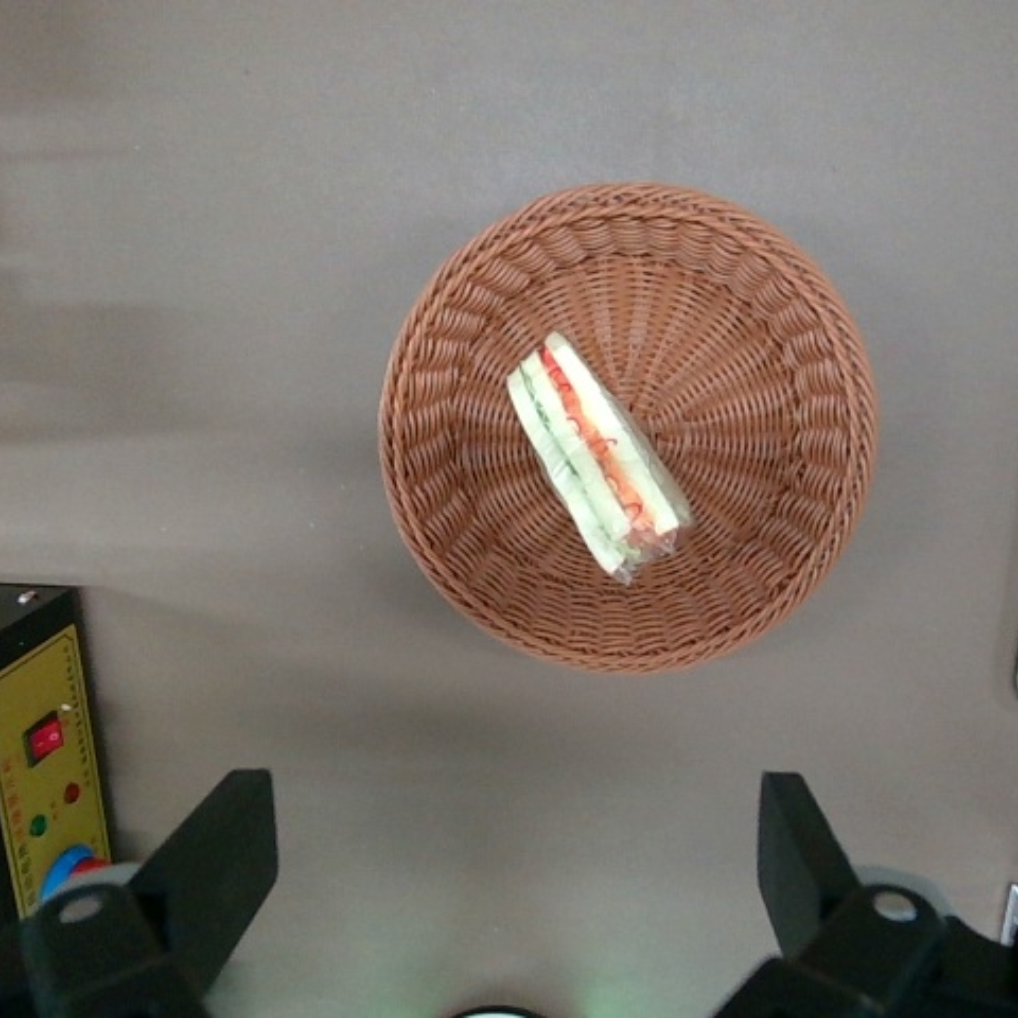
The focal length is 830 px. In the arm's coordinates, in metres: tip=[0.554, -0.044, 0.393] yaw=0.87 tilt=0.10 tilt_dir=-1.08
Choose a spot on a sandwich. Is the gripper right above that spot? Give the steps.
Sandwich: at (599, 461)
Going straight down, the gripper lands at: (578, 478)
Offset right in the image ≈ 0.012 m
Offset up in the image ≈ 0.009 m
Image right, in the arm's axes = (cos(yaw), sin(yaw)) = (cos(0.87), sin(0.87)) = (0.645, 0.764)
Image up, in the arm's axes = (-sin(yaw), cos(yaw)) = (-0.764, 0.645)
Move = offset right × image right + offset up × image up = 0.012 × (0.645, 0.764) + 0.009 × (-0.764, 0.645) = (0.001, 0.015) m
New position = tip + move = (0.554, -0.044) + (0.001, 0.015) = (0.555, -0.029) m
Length of the move = √(0.001² + 0.015²) = 0.015 m
Lined up (within 0.02 m)? 0.015 < 0.02, so yes
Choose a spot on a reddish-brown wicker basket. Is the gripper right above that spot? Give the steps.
Reddish-brown wicker basket: at (770, 319)
Going straight down, the gripper lands at: (578, 478)
Offset right in the image ≈ 0.116 m
Offset up in the image ≈ 0.082 m
Image right, in the arm's axes = (cos(yaw), sin(yaw)) = (cos(0.87), sin(0.87)) = (0.645, 0.764)
Image up, in the arm's axes = (-sin(yaw), cos(yaw)) = (-0.764, 0.645)
Move = offset right × image right + offset up × image up = 0.116 × (0.645, 0.764) + 0.082 × (-0.764, 0.645) = (0.012, 0.142) m
New position = tip + move = (0.554, -0.044) + (0.012, 0.142) = (0.566, 0.098) m
Length of the move = √(0.012² + 0.142²) = 0.143 m
Lined up (within 0.02 m)? 0.143 ≥ 0.02, so no
